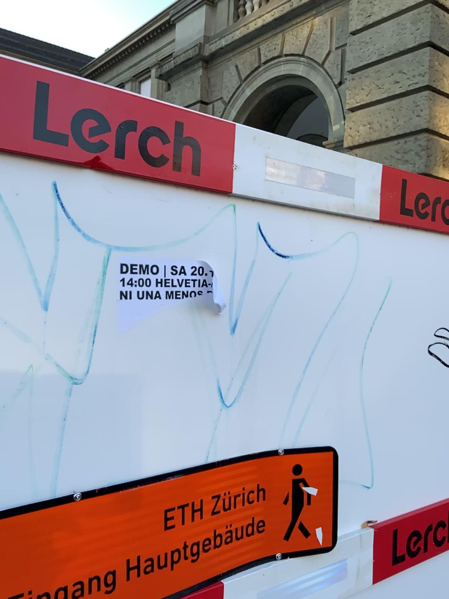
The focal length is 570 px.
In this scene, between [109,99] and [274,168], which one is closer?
[109,99]

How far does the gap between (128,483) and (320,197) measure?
77 centimetres

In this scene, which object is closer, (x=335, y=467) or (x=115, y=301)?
(x=115, y=301)

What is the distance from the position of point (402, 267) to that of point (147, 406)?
91cm

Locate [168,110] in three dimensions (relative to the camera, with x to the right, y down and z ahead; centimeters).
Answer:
(-11, -36, 108)

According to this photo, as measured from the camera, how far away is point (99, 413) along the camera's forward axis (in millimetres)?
1039

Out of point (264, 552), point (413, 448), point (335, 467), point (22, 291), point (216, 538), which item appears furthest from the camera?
point (413, 448)

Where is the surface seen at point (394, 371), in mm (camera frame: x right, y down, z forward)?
(480, 201, 1611)

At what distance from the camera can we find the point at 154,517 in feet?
3.62

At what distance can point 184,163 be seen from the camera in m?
1.12

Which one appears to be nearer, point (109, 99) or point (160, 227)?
point (109, 99)

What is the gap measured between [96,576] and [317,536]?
22.3 inches

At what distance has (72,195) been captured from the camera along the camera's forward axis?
1.00 meters

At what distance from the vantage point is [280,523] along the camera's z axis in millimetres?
1307

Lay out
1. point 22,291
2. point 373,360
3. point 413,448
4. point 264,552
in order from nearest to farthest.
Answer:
1. point 22,291
2. point 264,552
3. point 373,360
4. point 413,448

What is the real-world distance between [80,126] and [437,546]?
1562mm

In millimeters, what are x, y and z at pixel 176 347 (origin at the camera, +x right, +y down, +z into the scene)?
(-97, 96, 1146)

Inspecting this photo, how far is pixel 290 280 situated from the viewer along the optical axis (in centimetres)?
133

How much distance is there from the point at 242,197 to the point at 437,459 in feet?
3.44

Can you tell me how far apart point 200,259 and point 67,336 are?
32cm

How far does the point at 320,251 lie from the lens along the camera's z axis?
4.59 feet

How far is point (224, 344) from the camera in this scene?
1218 mm

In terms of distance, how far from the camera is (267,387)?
51.4 inches
